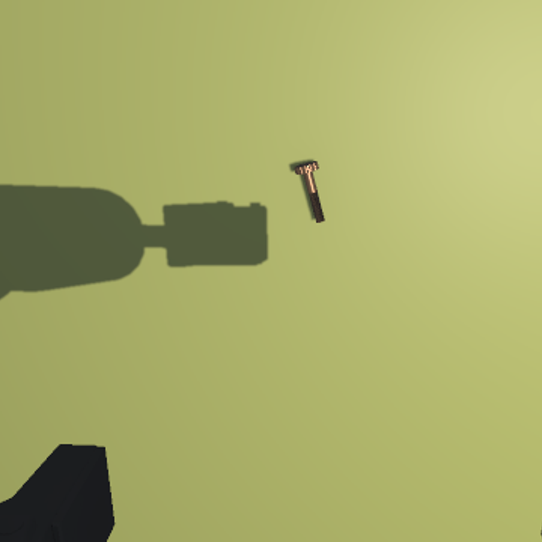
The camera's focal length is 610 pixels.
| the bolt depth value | 36.7 centimetres |
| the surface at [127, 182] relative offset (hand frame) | left 12.9 centimetres, up 1.5 centimetres and forward 25.4 centimetres |
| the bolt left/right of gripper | left |
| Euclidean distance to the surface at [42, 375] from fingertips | 33.9 centimetres |
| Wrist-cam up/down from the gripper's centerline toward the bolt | up |
